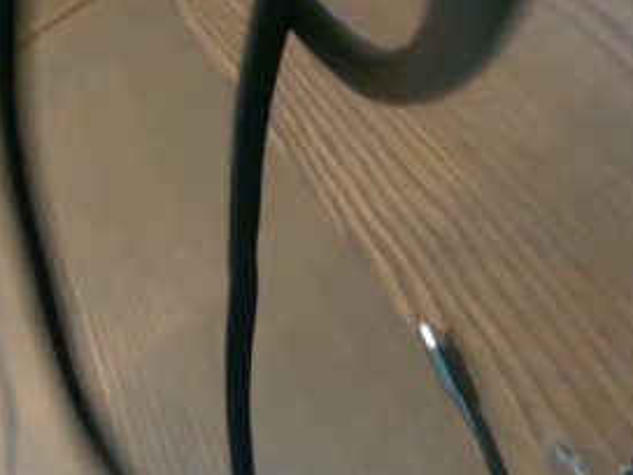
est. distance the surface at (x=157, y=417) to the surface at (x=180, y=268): 4 in
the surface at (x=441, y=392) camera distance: 15 in
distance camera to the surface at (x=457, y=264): 17 in
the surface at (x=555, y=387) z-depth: 15 in
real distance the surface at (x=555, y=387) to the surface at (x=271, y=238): 8 in
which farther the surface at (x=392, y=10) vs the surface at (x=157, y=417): The surface at (x=392, y=10)
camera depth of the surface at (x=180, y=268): 19 in
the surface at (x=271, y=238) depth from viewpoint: 19 in
